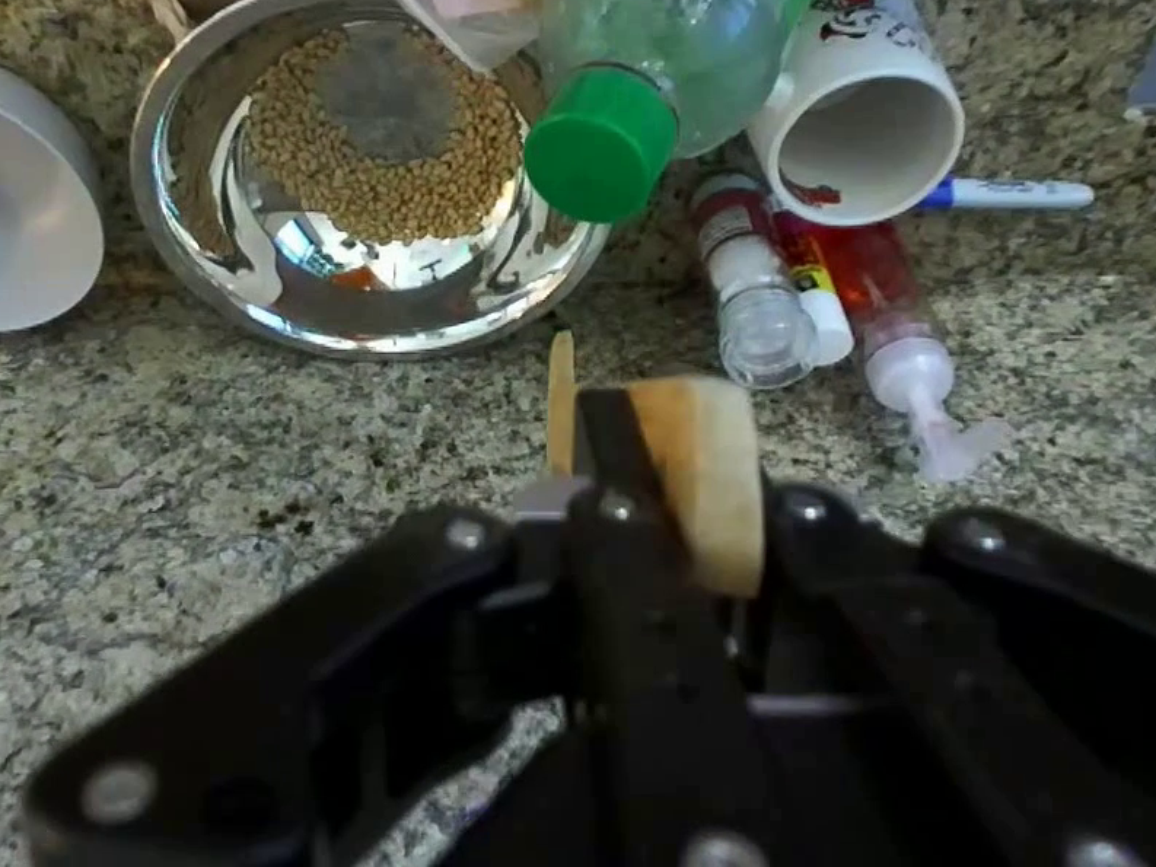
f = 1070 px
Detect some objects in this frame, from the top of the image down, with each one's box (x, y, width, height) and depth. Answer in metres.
1. small clear bottle: [691, 173, 127, 216]; 0.555 m
2. blue marker: [917, 178, 178, 32]; 0.619 m
3. small clear bottle: [812, 221, 200, 261]; 0.564 m

